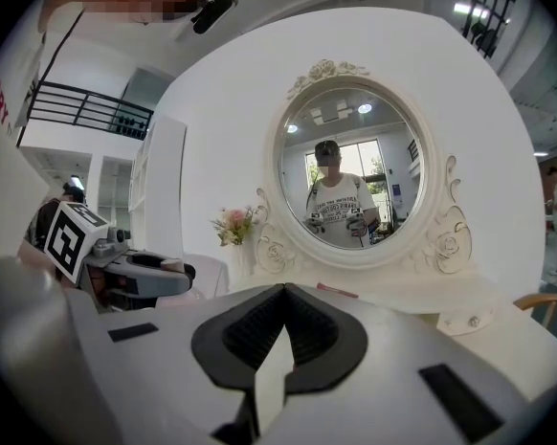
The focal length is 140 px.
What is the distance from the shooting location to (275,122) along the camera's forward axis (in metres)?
0.46

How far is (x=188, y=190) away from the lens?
868mm

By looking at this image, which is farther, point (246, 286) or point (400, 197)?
point (246, 286)

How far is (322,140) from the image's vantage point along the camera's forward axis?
16.91 inches

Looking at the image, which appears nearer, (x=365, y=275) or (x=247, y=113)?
(x=365, y=275)

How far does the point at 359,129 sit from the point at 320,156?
158 millimetres

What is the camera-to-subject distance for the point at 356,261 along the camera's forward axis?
0.35 meters

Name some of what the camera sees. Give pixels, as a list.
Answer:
- oval mirror [352,168]

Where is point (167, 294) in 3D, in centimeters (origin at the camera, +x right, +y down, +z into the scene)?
(-12.9, 8.5, 13.8)

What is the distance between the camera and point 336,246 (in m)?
0.41

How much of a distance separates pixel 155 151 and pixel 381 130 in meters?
1.26

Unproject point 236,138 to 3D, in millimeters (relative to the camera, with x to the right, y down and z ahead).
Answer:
(-199, -391, 602)

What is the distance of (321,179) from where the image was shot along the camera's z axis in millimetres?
438

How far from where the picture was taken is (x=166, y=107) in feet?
4.65

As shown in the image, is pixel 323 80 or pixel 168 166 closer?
pixel 323 80

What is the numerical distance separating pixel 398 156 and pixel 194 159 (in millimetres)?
1057

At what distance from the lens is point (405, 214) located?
31.9cm

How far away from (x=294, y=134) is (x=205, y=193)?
0.56 metres
